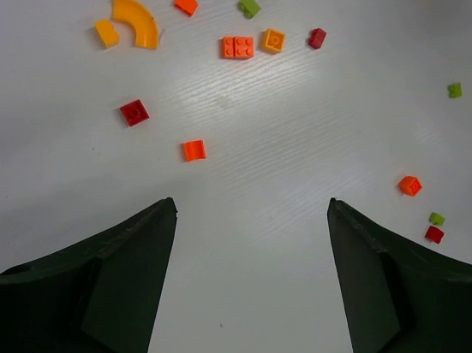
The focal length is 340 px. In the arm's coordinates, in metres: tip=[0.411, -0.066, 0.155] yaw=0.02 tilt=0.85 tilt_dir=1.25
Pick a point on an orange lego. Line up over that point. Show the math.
Orange lego: pixel (187, 3)
Spot straight below the gripper: (195, 175)
Gap right in the image ≈ -0.006 m
Gap up in the image ≈ 0.136 m
Image right, in the arm's axes = (cos(yaw), sin(yaw)) = (cos(0.02), sin(0.02)) = (1.000, 0.020)
Image up, in the arm's axes = (-sin(yaw), cos(yaw)) = (-0.020, 1.000)
Move = gap right × image right + gap up × image up = -0.006 × (1.000, 0.020) + 0.136 × (-0.020, 1.000) = (-0.009, 0.136) m
New position = tip + move = (0.411, -0.066) + (-0.009, 0.136) = (0.402, 0.070) m
Distance to move = √((-0.009)² + 0.136²) = 0.136 m
Lined up to begin with (within 0.02 m)? 0.136 ≥ 0.02, so no
